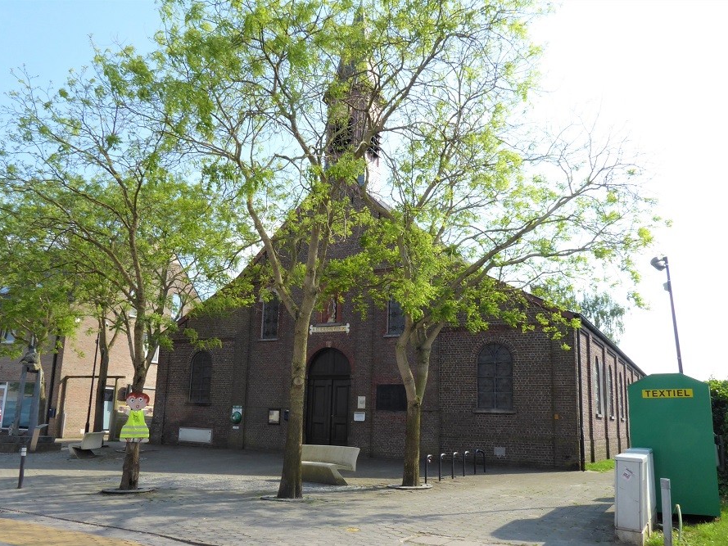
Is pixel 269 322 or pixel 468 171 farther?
pixel 269 322

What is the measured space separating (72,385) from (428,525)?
25514mm

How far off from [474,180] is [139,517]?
30.7 ft

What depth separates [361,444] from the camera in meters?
22.4

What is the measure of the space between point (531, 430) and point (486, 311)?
7111 mm

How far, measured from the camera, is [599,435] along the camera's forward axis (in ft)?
72.2

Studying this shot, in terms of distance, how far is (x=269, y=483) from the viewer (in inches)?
586

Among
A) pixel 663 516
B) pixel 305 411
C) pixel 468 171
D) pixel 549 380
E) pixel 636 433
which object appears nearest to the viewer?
pixel 663 516

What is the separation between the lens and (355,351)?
23.3m

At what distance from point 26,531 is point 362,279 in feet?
29.8

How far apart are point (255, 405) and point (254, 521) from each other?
50.5 ft

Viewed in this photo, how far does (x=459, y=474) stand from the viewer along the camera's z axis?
17.8 metres

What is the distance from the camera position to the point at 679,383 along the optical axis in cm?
1036

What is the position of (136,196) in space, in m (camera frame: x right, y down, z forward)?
(-4.54, -1.54, 12.83)

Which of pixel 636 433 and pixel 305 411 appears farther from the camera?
pixel 305 411

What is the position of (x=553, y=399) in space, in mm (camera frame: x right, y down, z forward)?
(5798, 3875, 19821)

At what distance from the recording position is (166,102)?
1151 centimetres

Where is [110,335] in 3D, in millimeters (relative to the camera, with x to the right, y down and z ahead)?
(-12910, 3165, 32690)

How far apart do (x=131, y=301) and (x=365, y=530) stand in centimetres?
789

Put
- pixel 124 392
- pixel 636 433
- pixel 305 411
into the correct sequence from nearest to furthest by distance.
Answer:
pixel 636 433 → pixel 305 411 → pixel 124 392

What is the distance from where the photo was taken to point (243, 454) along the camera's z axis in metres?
22.8

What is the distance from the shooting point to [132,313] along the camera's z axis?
108 ft

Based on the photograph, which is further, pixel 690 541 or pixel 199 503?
pixel 199 503
